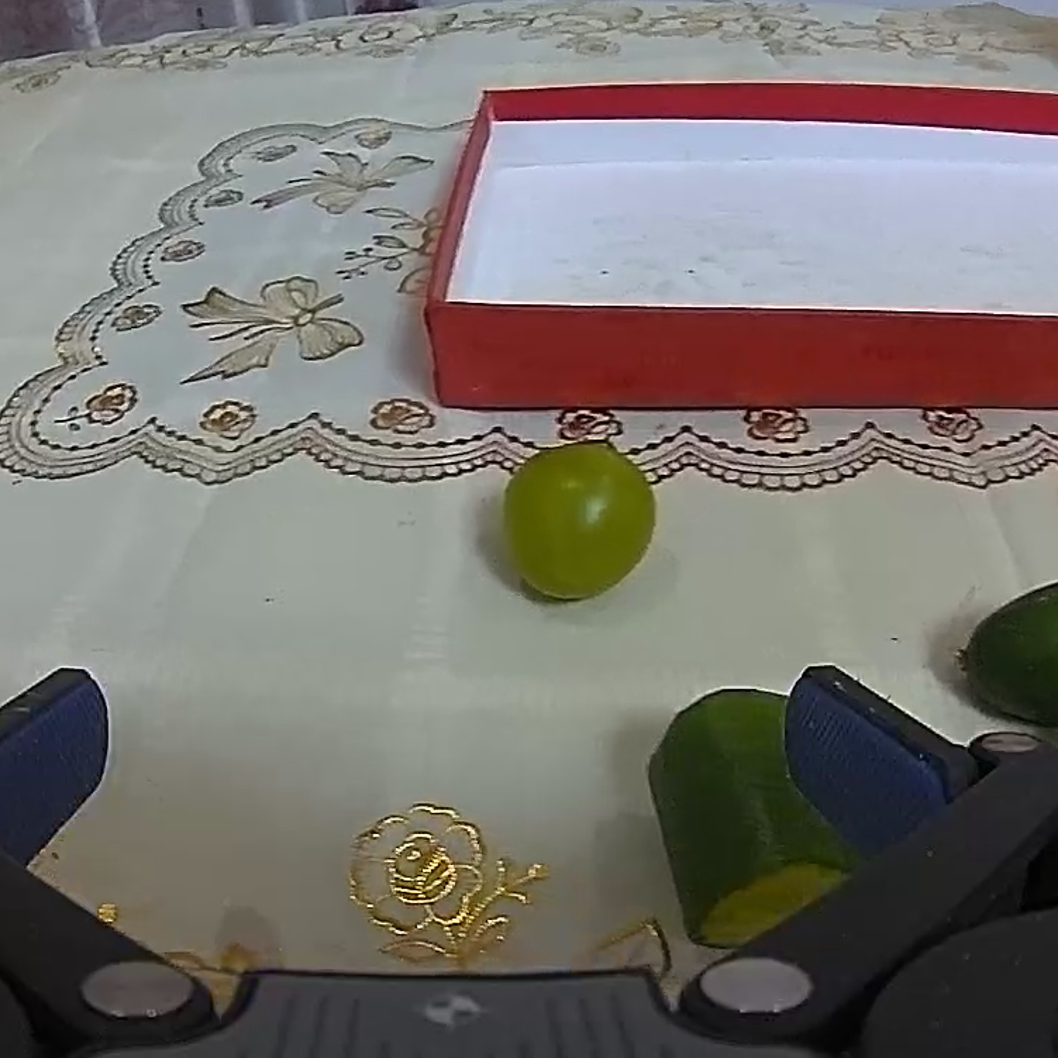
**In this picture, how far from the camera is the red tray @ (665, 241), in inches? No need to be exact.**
15 in.

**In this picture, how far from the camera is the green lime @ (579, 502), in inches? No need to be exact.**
9 in.

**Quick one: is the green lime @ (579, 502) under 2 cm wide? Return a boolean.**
False

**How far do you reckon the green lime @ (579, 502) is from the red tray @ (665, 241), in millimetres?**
172 mm.

